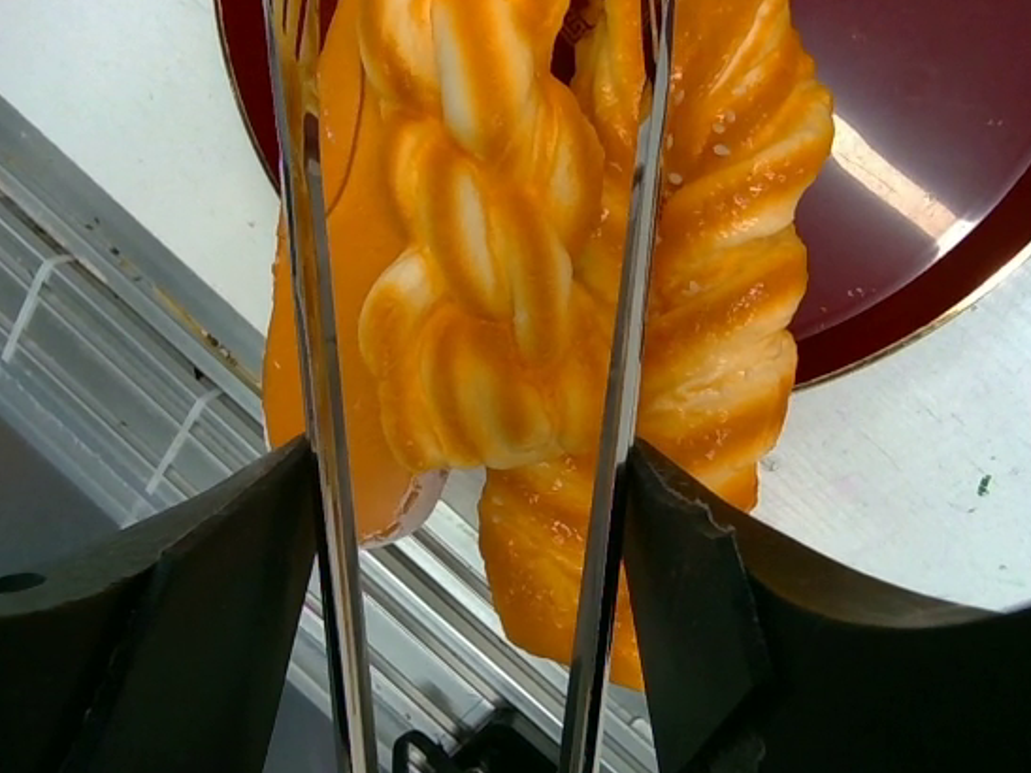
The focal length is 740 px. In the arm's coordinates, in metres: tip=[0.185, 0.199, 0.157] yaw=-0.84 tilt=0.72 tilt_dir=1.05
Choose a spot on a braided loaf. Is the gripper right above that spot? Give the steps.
Braided loaf: at (466, 187)
Spot straight below the gripper: (533, 386)
Offset right in the picture ≈ -0.019 m
Offset up in the picture ≈ 0.053 m
Picture right, in the arm's axes = (cos(yaw), sin(yaw)) = (cos(-0.84), sin(-0.84)) = (0.667, -0.745)
Picture up, in the arm's axes = (-sin(yaw), cos(yaw)) = (0.745, 0.667)
Move = offset right × picture right + offset up × picture up = -0.019 × (0.667, -0.745) + 0.053 × (0.745, 0.667) = (0.027, 0.050) m
Goal = tip + move = (0.185, 0.199) + (0.027, 0.050) = (0.212, 0.249) m
Length of the move = √(0.027² + 0.050²) = 0.057 m
Lined up (within 0.02 m)? 0.057 ≥ 0.02, so no
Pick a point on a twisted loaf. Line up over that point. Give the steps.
Twisted loaf: at (728, 225)
Spot straight below the gripper: (533, 386)
Offset right in the picture ≈ 0.049 m
Offset up in the picture ≈ 0.044 m
Picture right, in the arm's axes = (cos(yaw), sin(yaw)) = (cos(-0.84), sin(-0.84)) = (0.667, -0.745)
Picture up, in the arm's axes = (-sin(yaw), cos(yaw)) = (0.745, 0.667)
Move = offset right × picture right + offset up × picture up = 0.049 × (0.667, -0.745) + 0.044 × (0.745, 0.667) = (0.065, -0.007) m
Goal = tip + move = (0.185, 0.199) + (0.065, -0.007) = (0.250, 0.192) m
Length of the move = √(0.065² + (-0.007)²) = 0.065 m
Lined up to begin with (within 0.02 m)? 0.065 ≥ 0.02, so no
